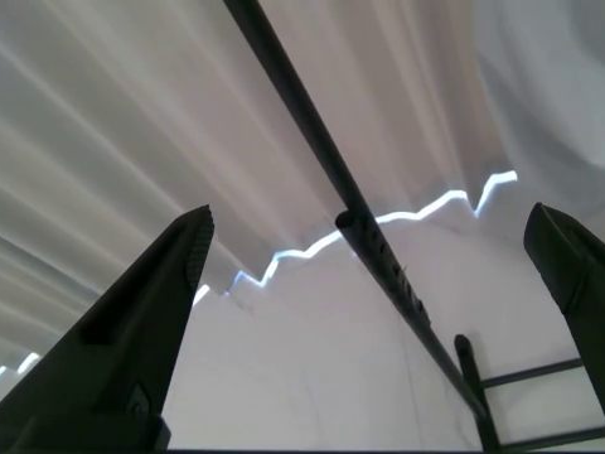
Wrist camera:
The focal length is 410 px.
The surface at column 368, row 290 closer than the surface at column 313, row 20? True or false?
false
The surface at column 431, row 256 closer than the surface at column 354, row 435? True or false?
false
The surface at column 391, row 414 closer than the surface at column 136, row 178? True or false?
true
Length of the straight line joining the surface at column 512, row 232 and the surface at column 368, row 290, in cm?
45.1 cm
